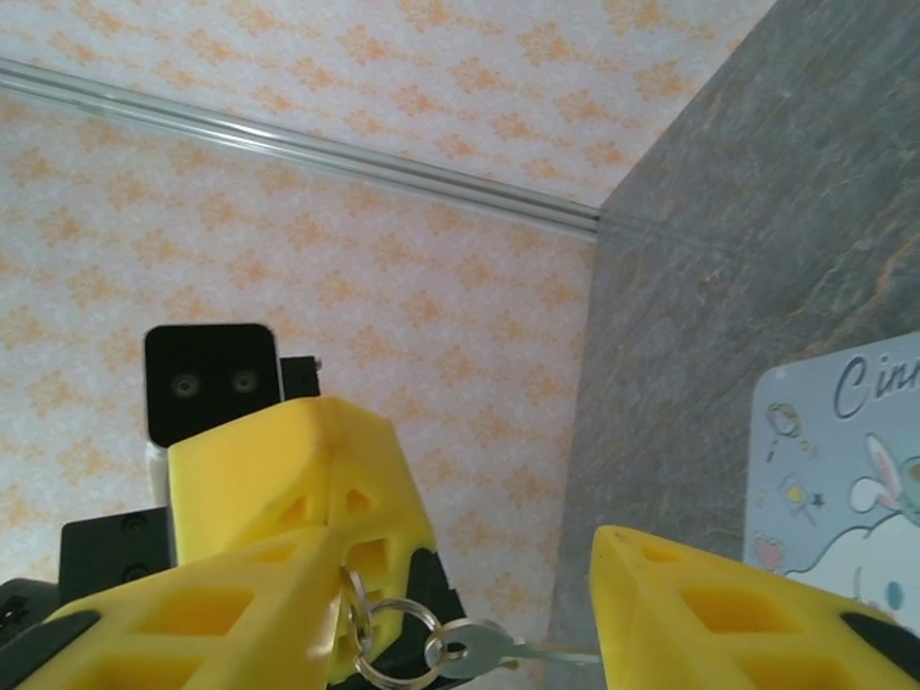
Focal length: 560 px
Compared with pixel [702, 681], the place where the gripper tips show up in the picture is higher.
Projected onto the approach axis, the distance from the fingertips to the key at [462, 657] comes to 0.025 m.
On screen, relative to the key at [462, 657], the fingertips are higher.
